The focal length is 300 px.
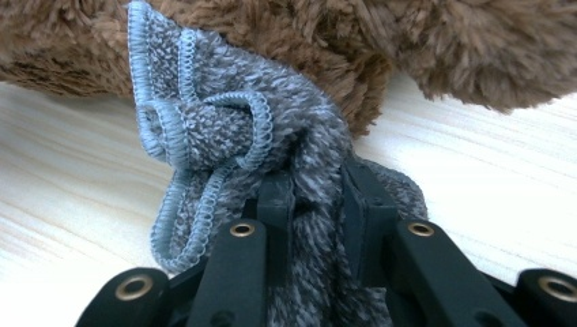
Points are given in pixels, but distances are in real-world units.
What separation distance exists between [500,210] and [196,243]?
163 mm

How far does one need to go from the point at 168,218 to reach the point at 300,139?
0.05 meters

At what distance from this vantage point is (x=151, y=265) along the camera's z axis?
15.1cm

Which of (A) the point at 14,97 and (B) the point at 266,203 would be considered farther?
(A) the point at 14,97

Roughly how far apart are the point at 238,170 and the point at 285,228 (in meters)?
0.03

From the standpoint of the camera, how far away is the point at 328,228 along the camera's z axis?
8.5cm

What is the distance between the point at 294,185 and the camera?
8.9 cm

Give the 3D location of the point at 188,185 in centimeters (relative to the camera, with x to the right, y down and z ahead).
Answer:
(-3.3, 0.7, 9.8)

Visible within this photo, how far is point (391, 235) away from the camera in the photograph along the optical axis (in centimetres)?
7.1

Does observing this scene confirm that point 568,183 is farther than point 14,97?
No

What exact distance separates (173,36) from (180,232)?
0.06 metres

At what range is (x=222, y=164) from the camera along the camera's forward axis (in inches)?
3.65

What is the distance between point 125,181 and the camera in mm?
173

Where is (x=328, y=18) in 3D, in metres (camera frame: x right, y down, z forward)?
(0.013, -0.046, 0.094)

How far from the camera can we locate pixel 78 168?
17.8 centimetres

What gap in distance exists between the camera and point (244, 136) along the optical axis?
0.09 metres

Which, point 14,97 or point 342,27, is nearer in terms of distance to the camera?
point 342,27
